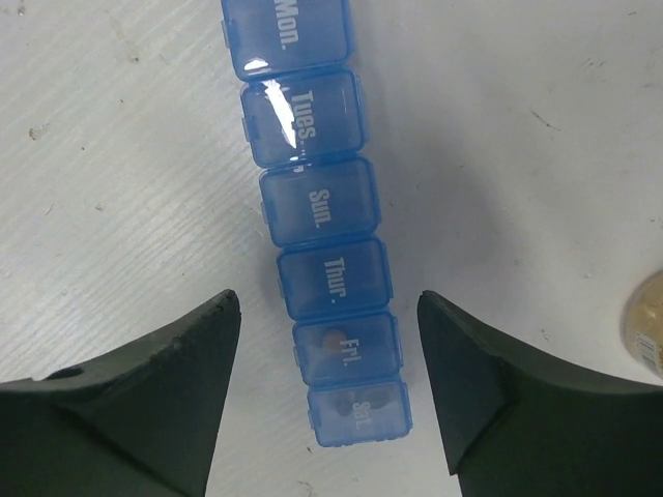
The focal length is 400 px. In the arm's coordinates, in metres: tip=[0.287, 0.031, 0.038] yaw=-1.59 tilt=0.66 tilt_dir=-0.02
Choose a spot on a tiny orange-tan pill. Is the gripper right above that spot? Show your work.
Tiny orange-tan pill: pixel (329, 340)
Where the gripper would land: (329, 299)
Error right in the picture ≈ 0.000 m
Error up in the picture ≈ -0.016 m
Picture right, in the arm's axes = (cos(yaw), sin(yaw)) = (cos(-1.59), sin(-1.59)) = (-0.019, -1.000)
Picture up, in the arm's axes = (-sin(yaw), cos(yaw)) = (1.000, -0.019)
Move = error right × picture right + error up × picture up = 0.000 × (-0.019, -1.000) + (-0.016) × (1.000, -0.019) = (-0.016, 0.000) m
Goal = tip + move = (0.287, 0.031) + (-0.016, 0.000) = (0.271, 0.031) m
Length of the move = √((-0.016)² + 0.000²) = 0.016 m
Lined up (within 0.02 m)? 0.016 < 0.02, so yes
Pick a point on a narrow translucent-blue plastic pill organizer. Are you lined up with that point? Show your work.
Narrow translucent-blue plastic pill organizer: pixel (316, 207)
Where the gripper would land: (329, 299)
Error right in the picture ≈ -0.005 m
Error up in the picture ≈ 0.034 m
Picture right, in the arm's axes = (cos(yaw), sin(yaw)) = (cos(-1.59), sin(-1.59)) = (-0.019, -1.000)
Picture up, in the arm's axes = (-sin(yaw), cos(yaw)) = (1.000, -0.019)
Move = error right × picture right + error up × picture up = -0.005 × (-0.019, -1.000) + 0.034 × (1.000, -0.019) = (0.034, 0.004) m
Goal = tip + move = (0.287, 0.031) + (0.034, 0.004) = (0.321, 0.035) m
Length of the move = √(0.034² + 0.004²) = 0.034 m
Lined up (within 0.02 m)? 0.034 ≥ 0.02, so no
